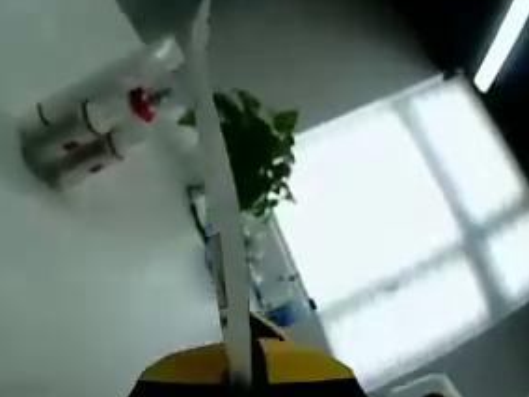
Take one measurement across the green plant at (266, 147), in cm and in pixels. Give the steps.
Real span ≈ 32.7 cm
Opposite edges: (254, 98), (279, 199)
Span in the image = √((279 - 254)² + (199 - 98)²) = 104 px
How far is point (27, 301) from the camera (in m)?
0.27
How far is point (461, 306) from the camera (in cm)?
210.6
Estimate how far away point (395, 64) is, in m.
2.74
